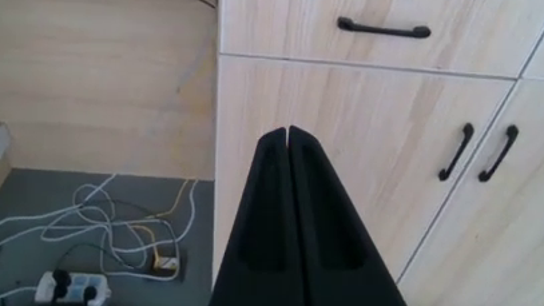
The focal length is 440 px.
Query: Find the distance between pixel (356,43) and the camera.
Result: approximately 64.2 cm
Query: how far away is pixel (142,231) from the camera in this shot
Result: approximately 136.1 cm
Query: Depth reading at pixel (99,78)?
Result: approximately 124.4 cm
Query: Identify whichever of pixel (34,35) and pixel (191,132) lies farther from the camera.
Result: pixel (191,132)
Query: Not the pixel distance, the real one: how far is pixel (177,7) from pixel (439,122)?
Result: approximately 69.0 cm
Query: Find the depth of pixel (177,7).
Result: approximately 110.2 cm
